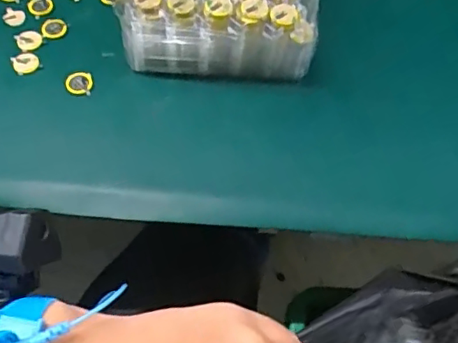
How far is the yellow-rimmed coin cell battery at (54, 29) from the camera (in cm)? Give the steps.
Endpoints: (40, 29), (67, 29)
Actual size ~ 2.2 cm
Size in pixels = 67 - 40 = 27 px
Focal length ~ 550 px
Distance = focal length * actual size / size in pixels = 550 * 2.2 / 27 = 44.8 cm
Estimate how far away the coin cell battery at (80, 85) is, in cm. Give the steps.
Endpoints: (64, 83), (93, 83)
Actual size ~ 2.3 cm
Size in pixels = 93 - 64 = 29 px
Distance = focal length * actual size / size in pixels = 550 * 2.3 / 29 = 43.6 cm
